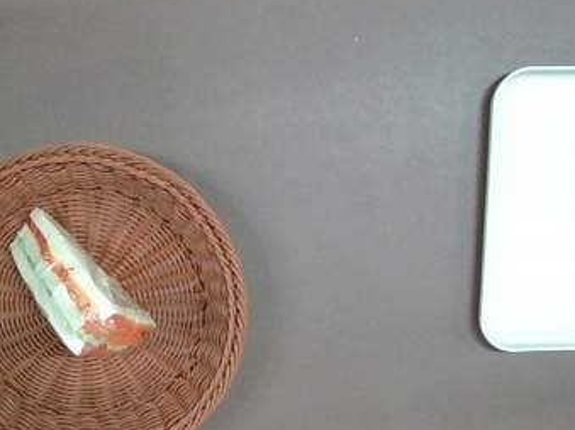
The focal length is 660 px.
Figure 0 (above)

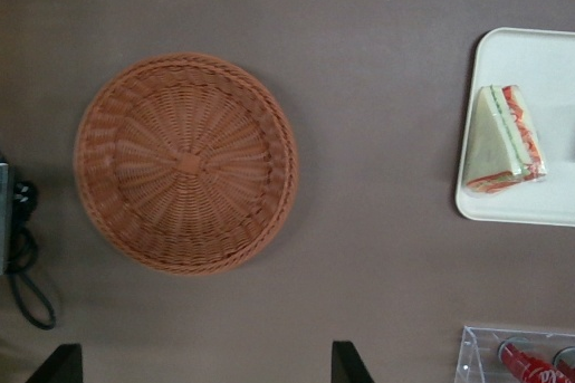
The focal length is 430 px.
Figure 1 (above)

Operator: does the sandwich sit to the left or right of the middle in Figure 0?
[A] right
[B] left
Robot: B
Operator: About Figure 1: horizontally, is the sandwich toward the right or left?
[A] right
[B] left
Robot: A
